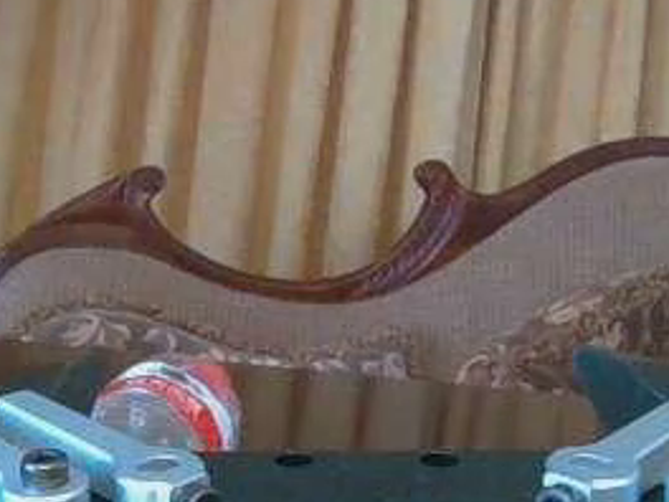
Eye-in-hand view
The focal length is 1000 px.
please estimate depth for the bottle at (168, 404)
0.416 meters
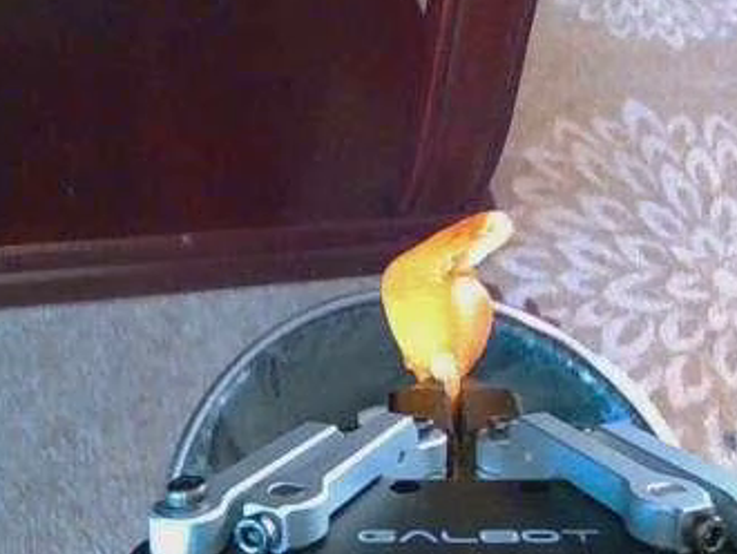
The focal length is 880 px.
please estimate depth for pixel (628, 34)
0.982 meters
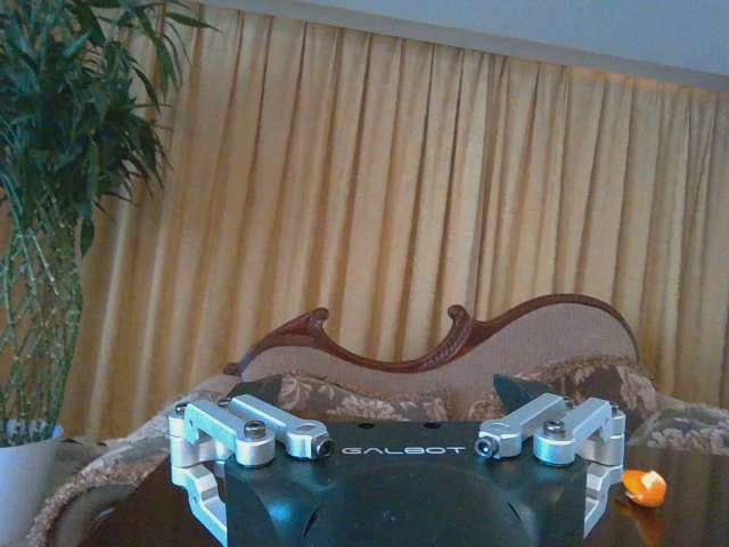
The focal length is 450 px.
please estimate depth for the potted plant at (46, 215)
1.550 meters
